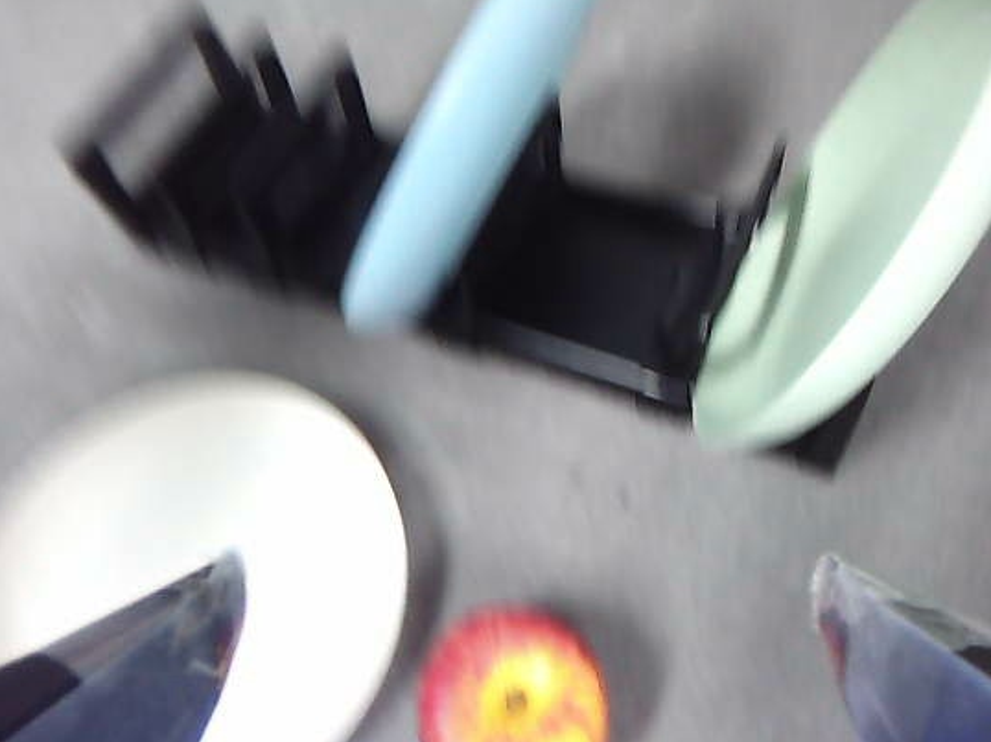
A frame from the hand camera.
**Question:** In the hand cam, gripper up or down to aim squarely at the apple?
**Answer:** Down

**Question:** How far ahead along the tool axis is the apple from the TCP, in centimetres? Roughly is fine. Spell it out.
**Answer:** Twelve centimetres

